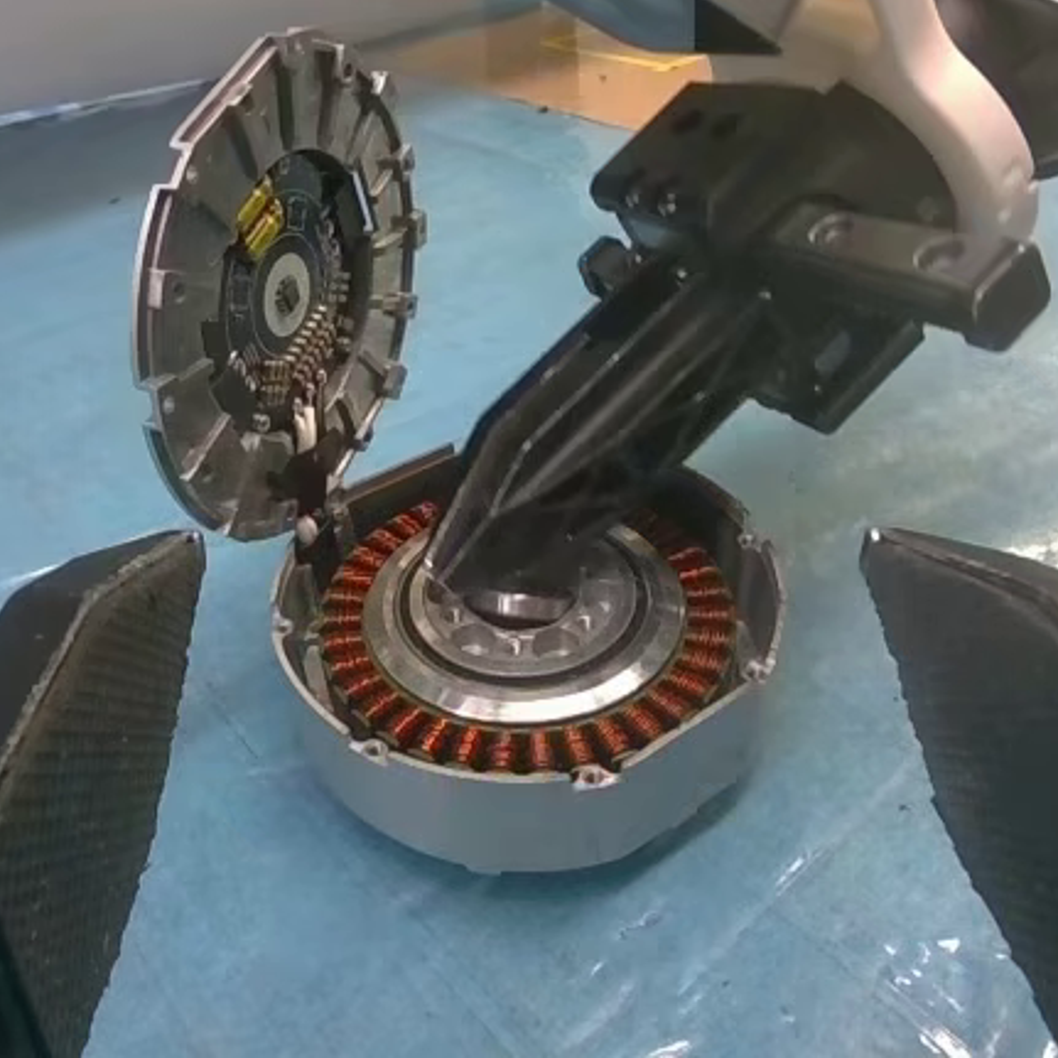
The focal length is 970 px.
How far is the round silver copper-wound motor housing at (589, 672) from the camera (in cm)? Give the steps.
True size ~ 8.5 cm
Endpoints: (278, 650), (765, 685)
Apparent size = sqrt((765 - 278)**2 + (685 - 650)**2) = 488 px
Depth = focal length * true size / apparent size = 970 * 8.5 / 488 = 16.9 cm
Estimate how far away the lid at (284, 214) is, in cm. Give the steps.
True size ~ 8.7 cm
Endpoints: (240, 539), (310, 33)
Apparent size = sqrt((310 - 240)**2 + (539 - 33)**2) = 511 px
Depth = focal length * true size / apparent size = 970 * 8.7 / 511 = 16.5 cm
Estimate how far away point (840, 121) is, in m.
0.156
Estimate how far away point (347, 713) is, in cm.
17.1
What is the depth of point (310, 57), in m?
0.157
